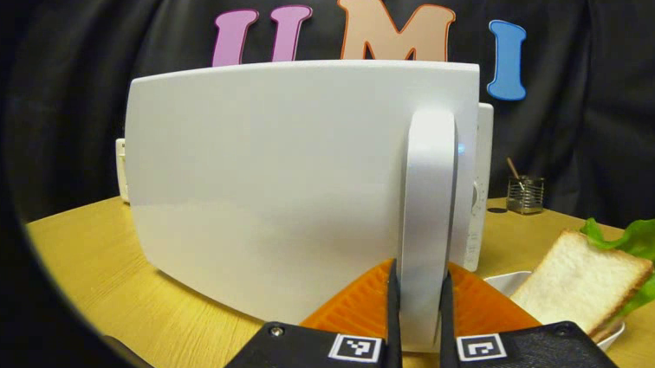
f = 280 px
(1) In terms of distance to the camera, which is greater: the surface at 424,324 or the surface at 643,92?
Solution: the surface at 643,92
(2) When you look at this picture and think about how far things are from the camera, which would you say is nearer, the surface at 441,248 or the surface at 503,91?
Solution: the surface at 441,248
(3) quick check: the surface at 648,134 or the surface at 462,177 closer to cam?
Solution: the surface at 462,177
(4) The surface at 462,177 to the surface at 648,134, how far?
Solution: 880 mm
(5) From where this photo was taken, how far away is the surface at 650,147?
Solution: 375 mm
(6) How far are the surface at 441,248 and the surface at 650,147 from each other?
Solution: 900 mm
